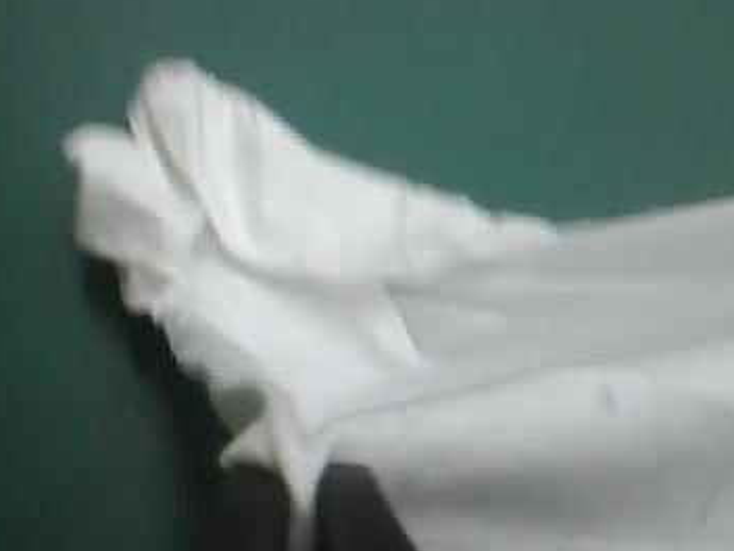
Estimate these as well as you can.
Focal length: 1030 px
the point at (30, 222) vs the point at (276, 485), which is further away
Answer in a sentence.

Between the point at (276, 485) and the point at (30, 222), the one that lies farther from the camera is the point at (30, 222).

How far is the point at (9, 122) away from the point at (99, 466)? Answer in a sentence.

From the point at (9, 122) to the point at (99, 466) it is 18.7 cm.

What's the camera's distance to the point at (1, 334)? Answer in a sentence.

The point at (1, 334) has a depth from the camera of 43.6 cm.

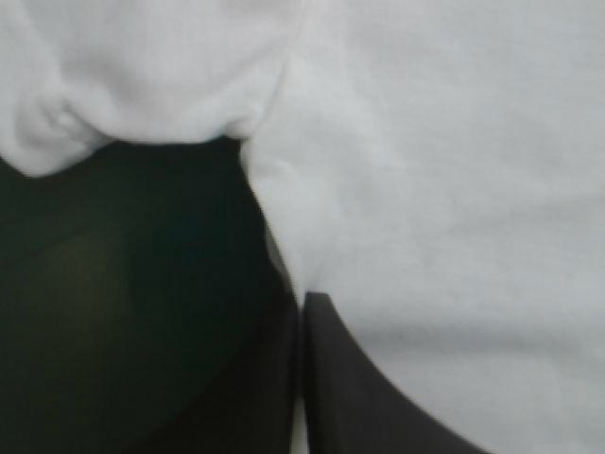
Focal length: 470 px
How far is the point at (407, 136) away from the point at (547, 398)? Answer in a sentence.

From the point at (407, 136) to the point at (547, 398) it is 8.7 cm.

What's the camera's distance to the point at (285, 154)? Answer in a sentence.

The point at (285, 154) has a depth from the camera of 12.5 cm.

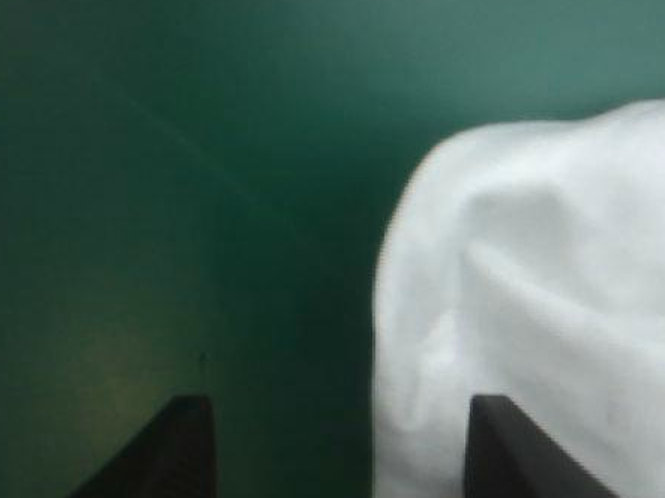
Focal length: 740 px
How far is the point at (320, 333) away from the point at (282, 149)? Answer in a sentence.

From the point at (320, 333) to the point at (282, 149) it is 4.0 cm.

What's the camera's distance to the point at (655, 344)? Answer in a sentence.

The point at (655, 344) has a depth from the camera of 13.9 cm.

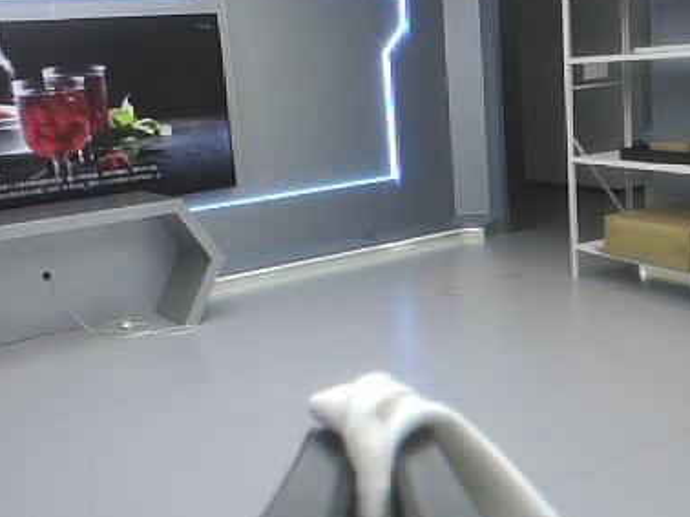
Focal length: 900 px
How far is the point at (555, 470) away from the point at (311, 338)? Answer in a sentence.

From the point at (555, 470) to the point at (311, 338) it is 193.7 cm.

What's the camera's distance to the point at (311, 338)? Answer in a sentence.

The point at (311, 338) has a depth from the camera of 476.1 cm.

